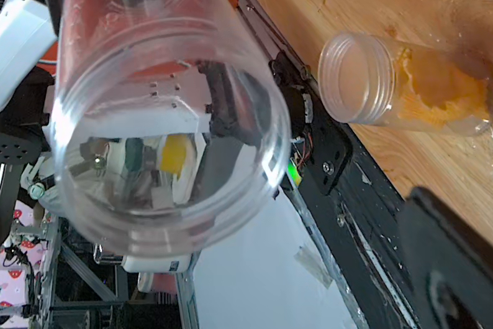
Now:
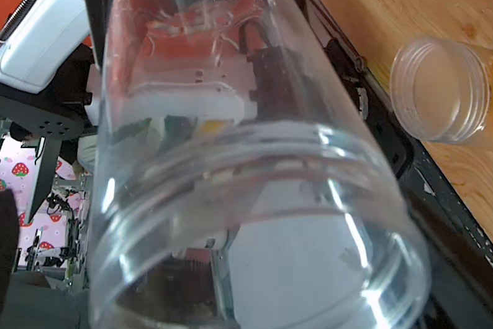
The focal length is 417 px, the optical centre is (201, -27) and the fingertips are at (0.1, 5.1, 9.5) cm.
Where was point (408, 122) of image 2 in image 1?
[334, 109]
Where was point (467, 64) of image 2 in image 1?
[375, 52]
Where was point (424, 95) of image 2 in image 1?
[345, 84]
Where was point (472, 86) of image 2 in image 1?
[379, 70]
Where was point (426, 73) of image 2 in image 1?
[346, 64]
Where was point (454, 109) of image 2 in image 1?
[365, 91]
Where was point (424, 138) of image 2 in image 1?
[348, 121]
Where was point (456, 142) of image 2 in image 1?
[373, 123]
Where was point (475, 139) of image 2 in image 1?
[389, 118]
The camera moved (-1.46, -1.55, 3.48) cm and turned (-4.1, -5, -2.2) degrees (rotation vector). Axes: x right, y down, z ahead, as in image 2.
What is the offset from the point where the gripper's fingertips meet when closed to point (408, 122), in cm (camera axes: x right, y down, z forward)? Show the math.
In image 1: (334, 109)
Lens distortion: small
With the camera's turn undone = (334, 109) rotated by (4.1, 5, 2.2) degrees = (367, 86)
Shift in x = 367 - 408 = -41 px
Pixels from centre = 367 - 201 = 166 px
Depth = (focal length * move right - pixels from centre * move ahead) / shift = (417 * (-1.46) - 166 * 3.48) / (-41) = (-608.82 - 577.68) / (-41) = -1186.5 / (-41) = 28.9 cm
Right of the camera ≈ 14.4 cm
Down from the camera ≈ 9.7 cm
Offset = (right, down, depth) - fingertips = (14.4, 9.7, 28.9) - (0.1, 5.1, 9.5) = (14.3, 4.6, 19.4) cm
Between the fingers? no
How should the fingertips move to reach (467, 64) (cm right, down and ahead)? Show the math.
In image 1: (375, 52)
Lens distortion: small
With the camera's turn undone = (375, 52) rotated by (4.1, 5, 2.2) degrees = (414, 32)
Shift in x = 414 - 467 = -53 px
Pixels from centre = 414 - 201 = 213 px
Depth = (focal length * move right - pixels from centre * move ahead) / shift = (417 * (-1.46) - 213 * 3.48) / (-53) = (-608.82 - 741.24) / (-53) = -1350.06 / (-53) = 25.5 cm
Right of the camera ≈ 16.3 cm
Down from the camera ≈ 5.2 cm
Offset = (right, down, depth) - fingertips = (16.3, 5.2, 25.5) - (0.1, 5.1, 9.5) = (16.2, 0.1, 16.0) cm
Between the fingers? no
